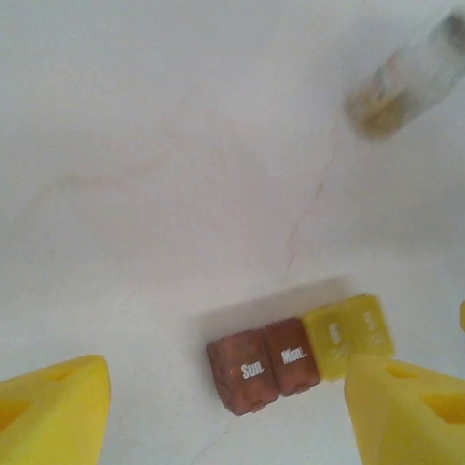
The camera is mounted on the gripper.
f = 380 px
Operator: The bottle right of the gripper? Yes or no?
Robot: Yes.
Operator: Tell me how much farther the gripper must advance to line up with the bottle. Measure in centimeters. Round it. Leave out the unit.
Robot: 22
